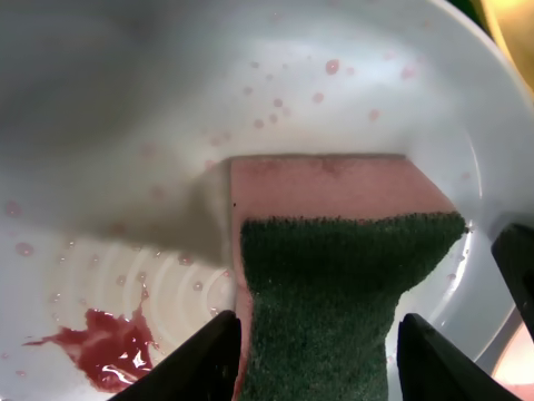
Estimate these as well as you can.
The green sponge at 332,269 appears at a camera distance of 7.8 centimeters.
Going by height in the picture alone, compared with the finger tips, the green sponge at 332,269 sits higher.
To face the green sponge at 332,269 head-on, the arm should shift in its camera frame up.
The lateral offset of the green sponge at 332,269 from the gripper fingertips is 0.4 centimeters to the right.
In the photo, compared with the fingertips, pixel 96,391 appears lower.
